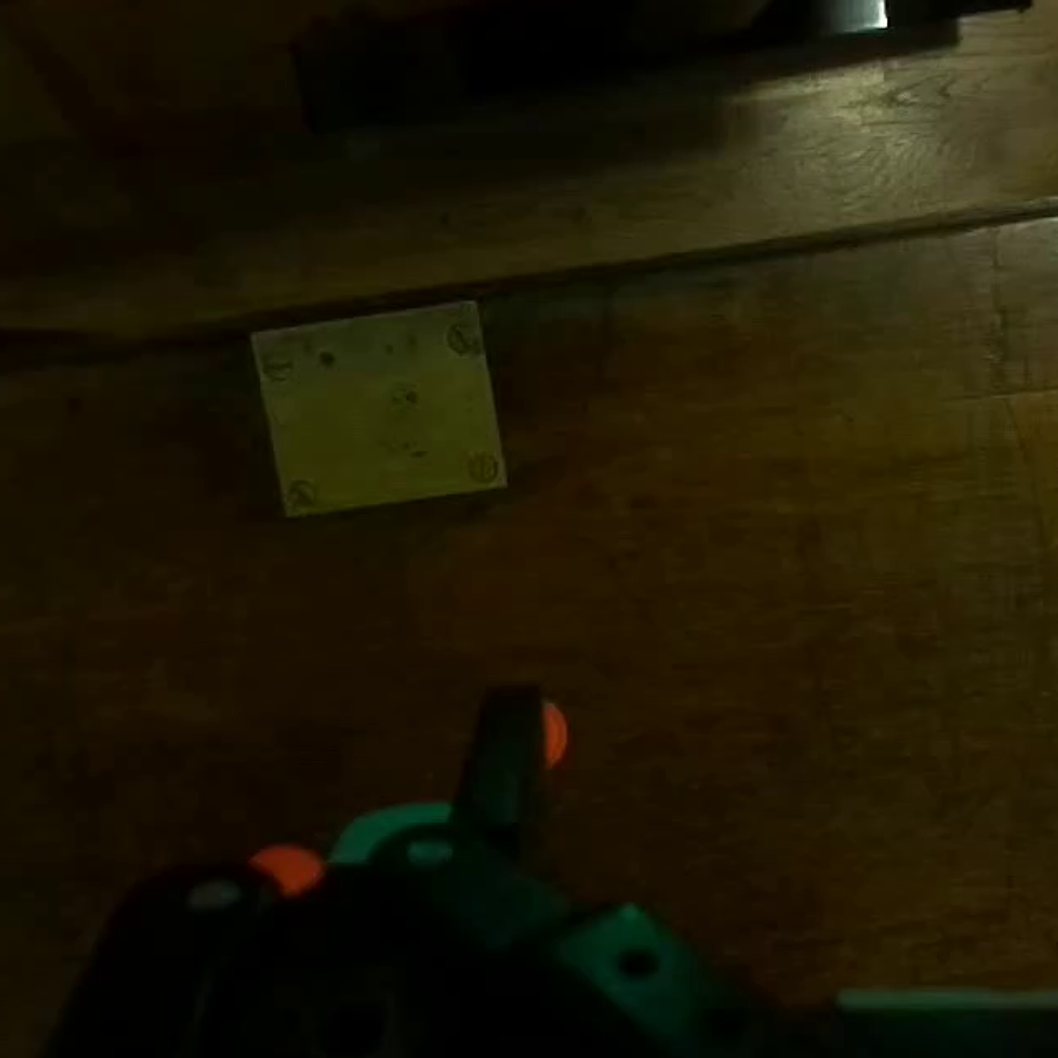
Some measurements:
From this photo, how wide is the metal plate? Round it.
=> Approx. 8 cm.
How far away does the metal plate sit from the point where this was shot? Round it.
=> Approx. 43 cm.
